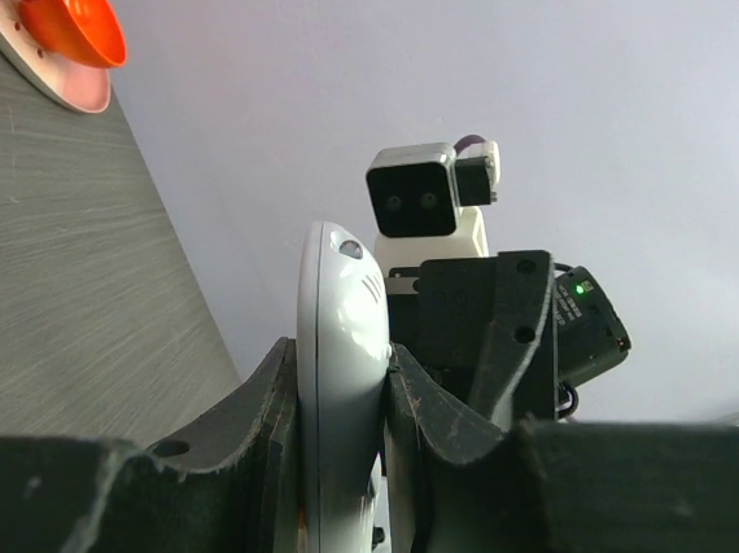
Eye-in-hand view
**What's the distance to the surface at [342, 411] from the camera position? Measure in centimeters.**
10.5 cm

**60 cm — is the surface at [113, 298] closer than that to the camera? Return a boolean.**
True

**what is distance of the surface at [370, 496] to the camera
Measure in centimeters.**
11.6 cm

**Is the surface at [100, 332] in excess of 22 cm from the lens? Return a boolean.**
True

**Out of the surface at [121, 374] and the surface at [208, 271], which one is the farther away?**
The surface at [208, 271]

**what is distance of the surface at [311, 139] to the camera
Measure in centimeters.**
67.5 cm

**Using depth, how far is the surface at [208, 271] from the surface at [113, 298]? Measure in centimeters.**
23.9 cm

